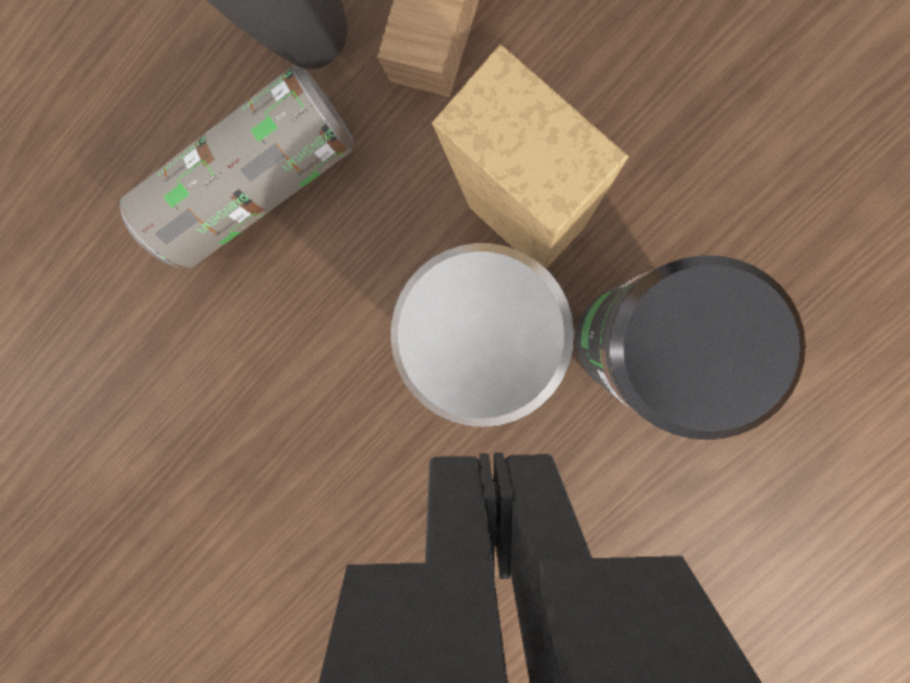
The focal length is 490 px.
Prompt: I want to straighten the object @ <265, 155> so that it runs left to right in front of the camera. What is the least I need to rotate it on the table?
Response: 33°

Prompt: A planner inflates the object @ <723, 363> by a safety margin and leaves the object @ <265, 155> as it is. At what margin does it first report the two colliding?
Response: 16.7cm

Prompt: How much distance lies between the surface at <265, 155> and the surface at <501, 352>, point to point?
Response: 17.8cm

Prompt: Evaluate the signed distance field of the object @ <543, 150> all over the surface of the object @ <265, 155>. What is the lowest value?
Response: 7.5cm

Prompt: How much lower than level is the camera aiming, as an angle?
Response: 82°

